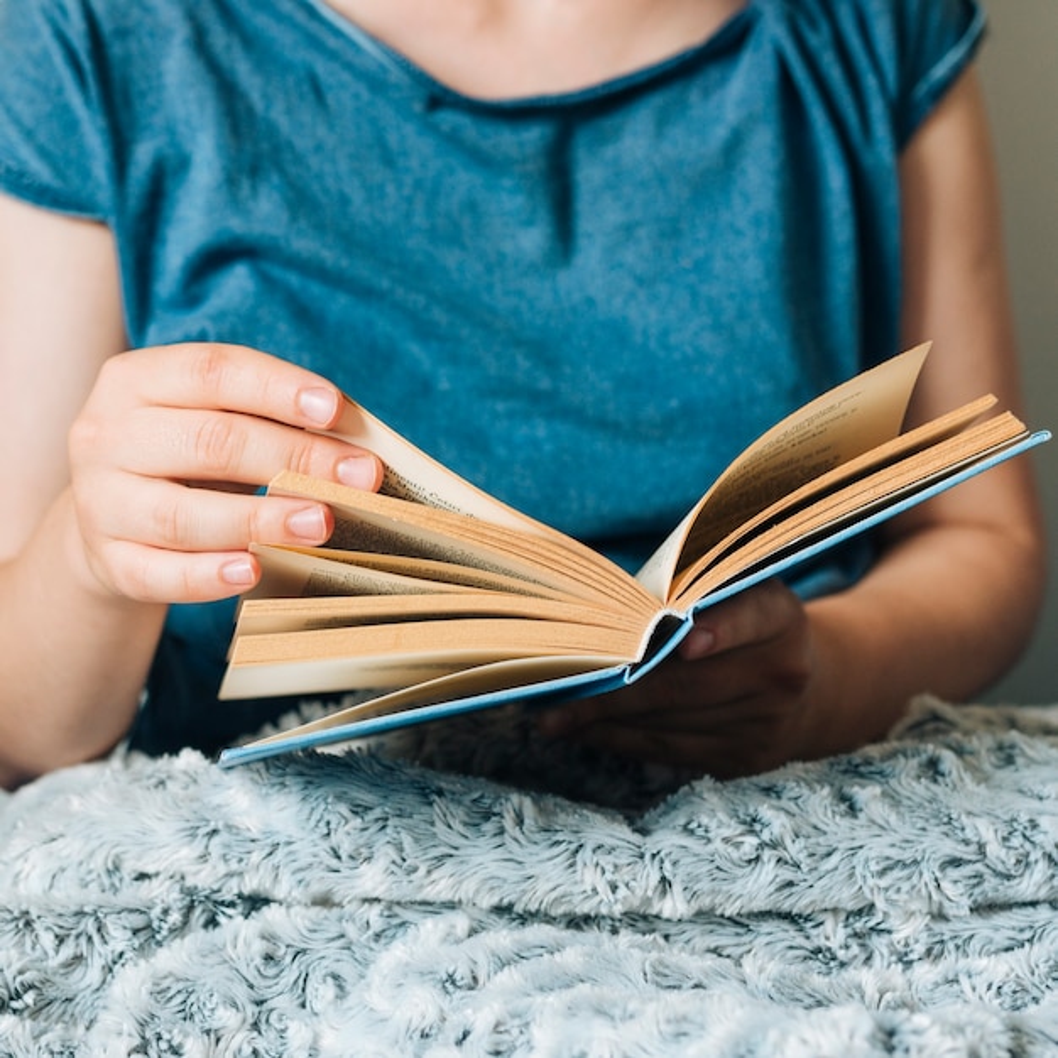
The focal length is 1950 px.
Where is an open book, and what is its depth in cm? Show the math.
Position in the image: (546, 590)
Opposite edges: (229, 665), (1047, 435)
Apparent size = sqrt((1047 - 229)^2 + (665 - 435)^2) = 850 px
Physical size: about 24.5 cm
Distance = focal length * physical size / apparent size = 1950 * 24.5 / 850 = 56.2 cm
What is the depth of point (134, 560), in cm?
61.4
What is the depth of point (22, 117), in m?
0.795
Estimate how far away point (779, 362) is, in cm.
83.8
